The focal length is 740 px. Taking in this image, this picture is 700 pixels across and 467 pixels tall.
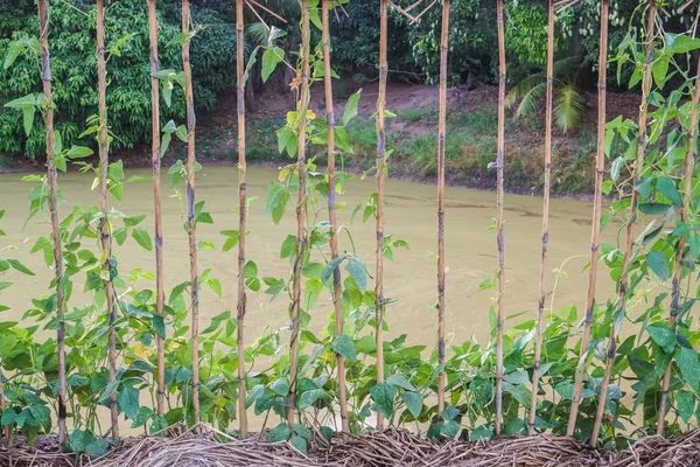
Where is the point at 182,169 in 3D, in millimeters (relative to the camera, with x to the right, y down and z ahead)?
(-362, -137, 1600)

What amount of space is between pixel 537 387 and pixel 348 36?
1350 cm

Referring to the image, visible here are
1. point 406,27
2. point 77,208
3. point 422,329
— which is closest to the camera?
point 77,208

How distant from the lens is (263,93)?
49.1 ft

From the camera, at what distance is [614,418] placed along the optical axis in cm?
169

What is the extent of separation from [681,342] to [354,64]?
1363 centimetres

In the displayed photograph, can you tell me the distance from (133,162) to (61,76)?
2.00 metres

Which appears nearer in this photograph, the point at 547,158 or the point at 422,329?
the point at 547,158

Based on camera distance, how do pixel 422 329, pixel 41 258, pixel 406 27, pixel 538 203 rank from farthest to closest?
1. pixel 406 27
2. pixel 538 203
3. pixel 41 258
4. pixel 422 329

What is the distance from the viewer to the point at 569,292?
4.59 meters

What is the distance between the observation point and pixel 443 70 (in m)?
1.64

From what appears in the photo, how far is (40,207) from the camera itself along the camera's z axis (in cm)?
163

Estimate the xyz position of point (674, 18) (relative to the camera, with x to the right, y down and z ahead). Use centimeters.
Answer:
(373, -247, 850)

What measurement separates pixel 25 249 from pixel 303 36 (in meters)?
4.98

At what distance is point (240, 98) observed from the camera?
5.24 feet

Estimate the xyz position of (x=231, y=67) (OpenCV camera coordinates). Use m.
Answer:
(-2.17, -3.04, 13.53)

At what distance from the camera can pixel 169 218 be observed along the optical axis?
7.27 meters

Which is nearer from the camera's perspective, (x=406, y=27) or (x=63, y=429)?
(x=63, y=429)

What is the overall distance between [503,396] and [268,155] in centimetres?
1088

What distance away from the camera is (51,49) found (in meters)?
10.8

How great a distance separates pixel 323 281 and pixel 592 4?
23.2 feet

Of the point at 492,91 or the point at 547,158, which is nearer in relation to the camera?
the point at 547,158

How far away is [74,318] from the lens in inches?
64.4
